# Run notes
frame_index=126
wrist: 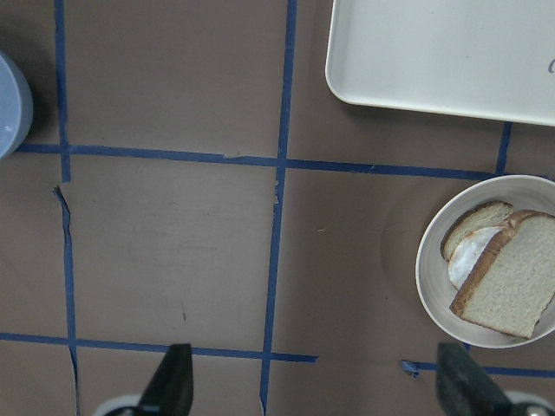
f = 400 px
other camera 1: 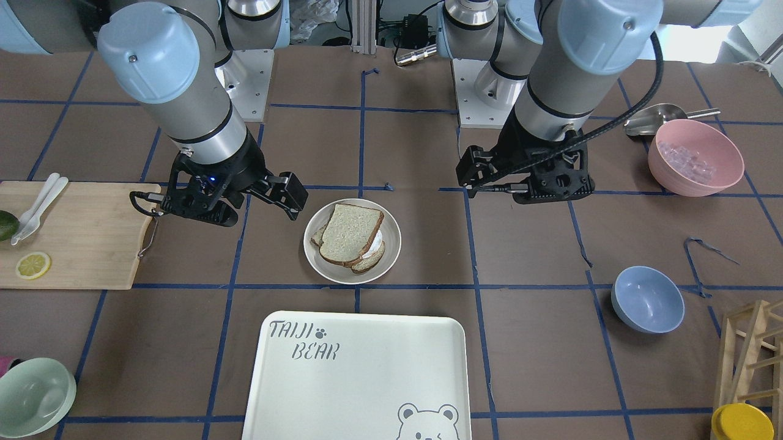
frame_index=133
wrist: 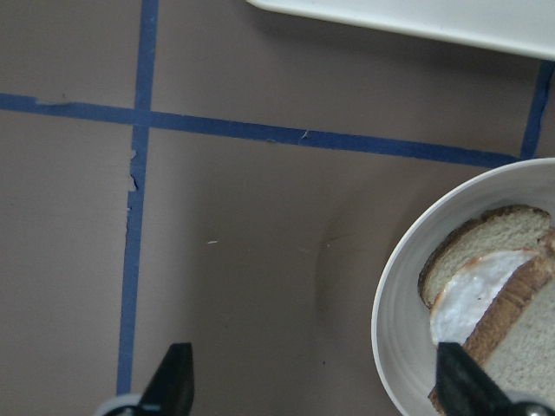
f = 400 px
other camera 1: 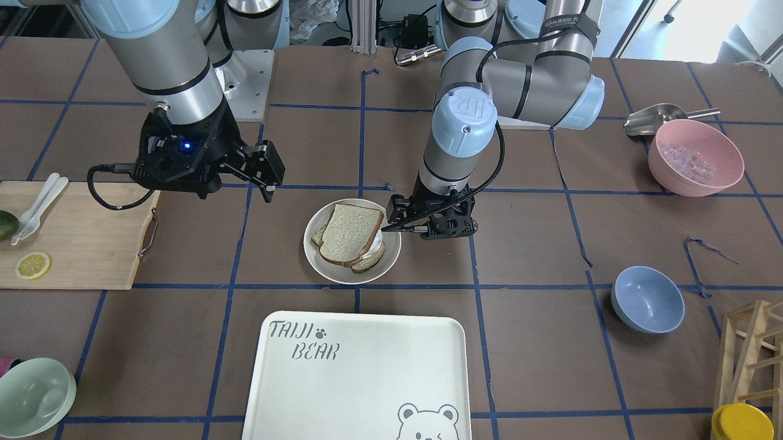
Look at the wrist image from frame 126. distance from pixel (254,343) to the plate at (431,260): 0.232 metres
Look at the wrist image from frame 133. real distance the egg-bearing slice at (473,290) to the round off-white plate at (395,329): 0.054 metres
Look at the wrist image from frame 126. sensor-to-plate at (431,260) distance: 0.454 metres
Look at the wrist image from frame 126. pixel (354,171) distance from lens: 0.445 metres
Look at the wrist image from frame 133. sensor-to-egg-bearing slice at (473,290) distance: 0.244 metres
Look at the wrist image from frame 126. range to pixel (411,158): 0.441 metres
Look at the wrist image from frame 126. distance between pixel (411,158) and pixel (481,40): 0.137 metres
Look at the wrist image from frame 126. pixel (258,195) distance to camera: 0.452 metres
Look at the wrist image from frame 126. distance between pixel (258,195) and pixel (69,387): 0.348 metres
